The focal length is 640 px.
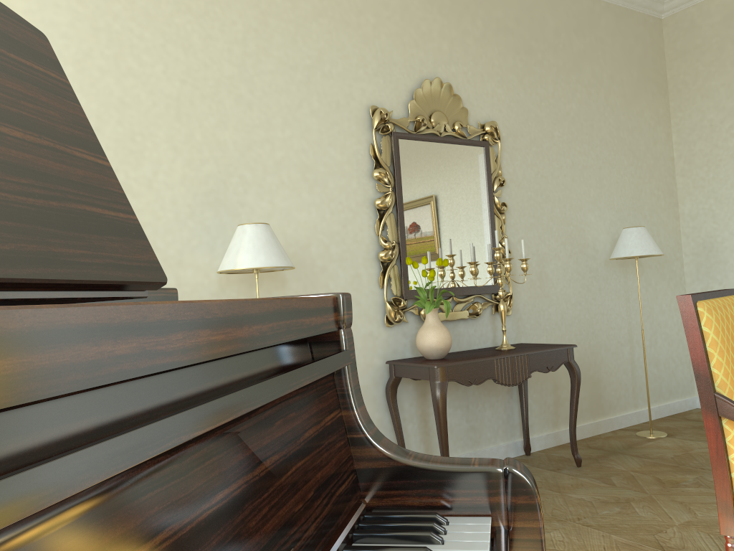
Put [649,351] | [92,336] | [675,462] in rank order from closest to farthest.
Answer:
[92,336] < [675,462] < [649,351]

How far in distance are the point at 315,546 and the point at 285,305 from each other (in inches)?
10.1

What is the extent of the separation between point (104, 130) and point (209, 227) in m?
0.68

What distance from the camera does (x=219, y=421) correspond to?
0.47 meters

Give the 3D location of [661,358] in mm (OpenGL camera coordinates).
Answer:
(2500, -702, -5387)

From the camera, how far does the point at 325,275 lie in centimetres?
368

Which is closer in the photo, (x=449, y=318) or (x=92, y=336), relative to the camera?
(x=92, y=336)

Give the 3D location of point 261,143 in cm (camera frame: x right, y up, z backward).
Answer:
(-59, 73, -353)

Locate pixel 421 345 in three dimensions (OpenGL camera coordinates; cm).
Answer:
(31, -40, -367)

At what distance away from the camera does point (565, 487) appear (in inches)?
143

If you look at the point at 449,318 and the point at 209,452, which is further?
the point at 449,318

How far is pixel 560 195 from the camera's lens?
4.84m

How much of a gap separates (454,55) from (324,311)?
391 cm

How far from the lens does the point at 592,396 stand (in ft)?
16.0

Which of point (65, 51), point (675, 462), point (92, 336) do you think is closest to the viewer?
point (92, 336)

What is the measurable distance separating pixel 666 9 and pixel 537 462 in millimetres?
4173

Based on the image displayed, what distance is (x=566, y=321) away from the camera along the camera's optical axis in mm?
4774

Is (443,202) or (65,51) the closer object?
(65,51)

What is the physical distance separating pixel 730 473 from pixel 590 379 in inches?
114

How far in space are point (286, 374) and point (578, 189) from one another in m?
4.73

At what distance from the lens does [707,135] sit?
544cm

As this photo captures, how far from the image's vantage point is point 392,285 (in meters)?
3.89

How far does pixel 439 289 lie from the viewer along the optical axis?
4063 millimetres
